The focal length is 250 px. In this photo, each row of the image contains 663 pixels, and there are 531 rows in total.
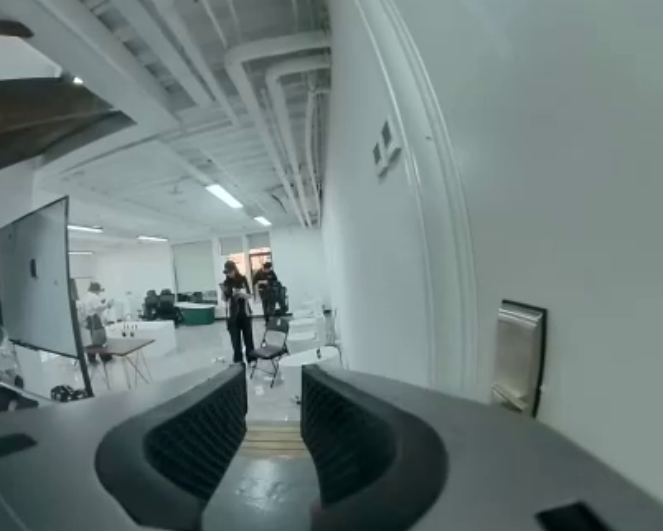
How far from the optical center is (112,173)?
2.016 m

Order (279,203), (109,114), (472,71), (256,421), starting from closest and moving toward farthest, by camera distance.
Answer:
(472,71)
(109,114)
(256,421)
(279,203)

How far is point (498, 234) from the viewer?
11.32 inches

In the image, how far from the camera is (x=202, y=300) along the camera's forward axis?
4.312 m

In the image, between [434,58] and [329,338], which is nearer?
[434,58]

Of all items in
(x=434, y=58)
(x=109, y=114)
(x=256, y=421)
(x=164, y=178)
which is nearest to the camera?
(x=434, y=58)

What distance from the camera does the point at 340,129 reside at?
1225mm

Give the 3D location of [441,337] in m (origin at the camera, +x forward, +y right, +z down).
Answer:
(0.421, 0.188, 0.121)

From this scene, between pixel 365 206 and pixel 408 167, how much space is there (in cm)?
55.8

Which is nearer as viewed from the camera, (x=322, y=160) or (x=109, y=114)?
(x=109, y=114)

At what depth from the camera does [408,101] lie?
15.66 inches

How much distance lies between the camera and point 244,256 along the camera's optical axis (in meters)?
4.313

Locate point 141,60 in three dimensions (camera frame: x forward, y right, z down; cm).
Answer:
(95.1, -111.4, -129.3)

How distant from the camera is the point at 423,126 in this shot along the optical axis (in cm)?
38.3

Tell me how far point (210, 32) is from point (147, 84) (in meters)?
0.519

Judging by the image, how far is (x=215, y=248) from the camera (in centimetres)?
426.8

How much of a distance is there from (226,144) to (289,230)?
233.9cm

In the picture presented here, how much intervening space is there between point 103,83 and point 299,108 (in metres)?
1.389

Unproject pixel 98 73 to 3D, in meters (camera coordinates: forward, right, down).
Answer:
(0.721, -1.179, -1.032)

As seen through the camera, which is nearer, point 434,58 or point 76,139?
point 434,58

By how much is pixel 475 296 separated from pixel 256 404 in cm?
278.8

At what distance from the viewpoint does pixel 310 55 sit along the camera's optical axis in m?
1.044

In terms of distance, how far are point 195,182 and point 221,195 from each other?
0.390m
